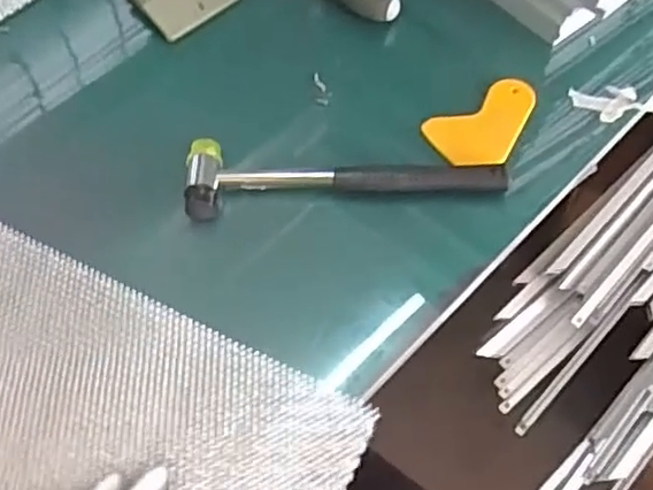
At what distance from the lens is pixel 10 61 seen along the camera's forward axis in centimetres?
117.6

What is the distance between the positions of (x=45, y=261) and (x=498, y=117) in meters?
0.367

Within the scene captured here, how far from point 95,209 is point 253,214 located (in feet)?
0.788

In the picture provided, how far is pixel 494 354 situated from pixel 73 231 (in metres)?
0.648

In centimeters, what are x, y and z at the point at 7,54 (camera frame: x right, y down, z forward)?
(-53.0, -31.6, 116.3)

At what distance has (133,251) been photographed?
3.511 ft

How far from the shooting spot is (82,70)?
1.283m

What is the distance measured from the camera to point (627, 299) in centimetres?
68.9

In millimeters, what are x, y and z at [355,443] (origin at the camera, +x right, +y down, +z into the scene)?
(18, 125, 443)

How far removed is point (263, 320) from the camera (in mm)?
1139

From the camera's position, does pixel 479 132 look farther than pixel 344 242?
No

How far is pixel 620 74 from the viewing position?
0.716 meters

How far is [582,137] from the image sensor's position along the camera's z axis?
77.3 centimetres

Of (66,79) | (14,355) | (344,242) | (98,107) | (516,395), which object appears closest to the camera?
(14,355)

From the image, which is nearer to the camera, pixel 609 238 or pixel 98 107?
pixel 609 238

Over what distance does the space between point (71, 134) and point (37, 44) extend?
295mm

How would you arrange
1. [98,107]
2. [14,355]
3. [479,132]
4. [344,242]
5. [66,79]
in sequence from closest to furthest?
1. [14,355]
2. [479,132]
3. [98,107]
4. [344,242]
5. [66,79]

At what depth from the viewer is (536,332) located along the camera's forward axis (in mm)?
692

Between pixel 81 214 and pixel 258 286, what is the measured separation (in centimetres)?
29.3

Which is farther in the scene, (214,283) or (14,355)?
(214,283)

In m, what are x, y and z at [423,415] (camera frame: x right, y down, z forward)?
(0.150, 0.264, 1.089)

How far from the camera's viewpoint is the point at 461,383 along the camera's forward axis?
1.074 m

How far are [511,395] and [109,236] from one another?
643mm
